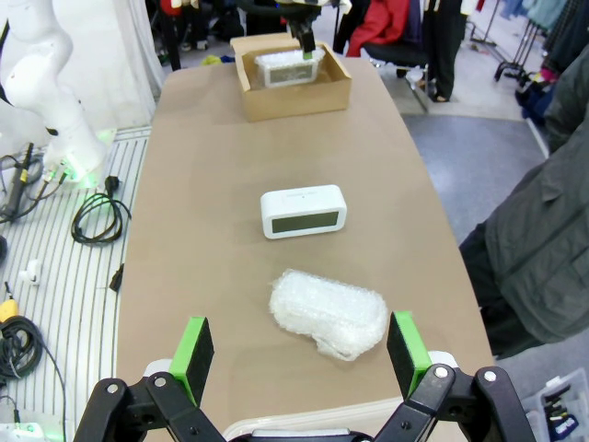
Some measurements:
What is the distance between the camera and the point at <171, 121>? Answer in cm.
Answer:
The depth is 73.9 cm.
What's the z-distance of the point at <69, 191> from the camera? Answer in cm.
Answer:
I'd say 78.7 cm.
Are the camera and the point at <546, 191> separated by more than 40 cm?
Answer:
Yes
